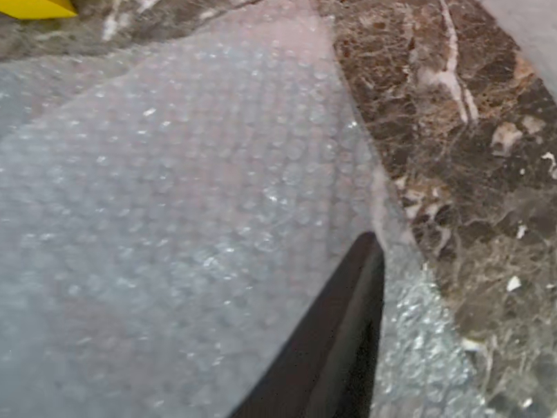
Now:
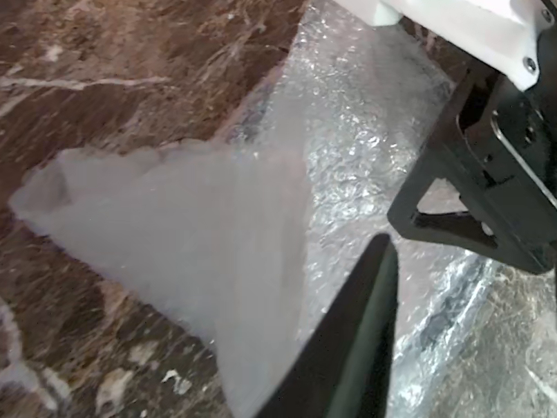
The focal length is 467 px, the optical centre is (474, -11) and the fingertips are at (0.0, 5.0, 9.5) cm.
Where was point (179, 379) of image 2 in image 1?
[554, 164]
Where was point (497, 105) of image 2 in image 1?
out of view
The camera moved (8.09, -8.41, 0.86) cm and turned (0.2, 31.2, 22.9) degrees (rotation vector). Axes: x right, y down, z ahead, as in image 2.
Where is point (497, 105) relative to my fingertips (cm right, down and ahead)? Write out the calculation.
In image 1: out of view, so can't triangulate
Depth by eye ≈ 15.4 cm
Right of the camera ≈ 0.8 cm
Down from the camera ≈ 3.6 cm
Offset = (right, down, depth) − fingertips = (0.8, 3.6, 15.4) − (0.0, 5.0, 9.5) = (0.8, -1.4, 5.9) cm
Is that point where the fingertips would close? no
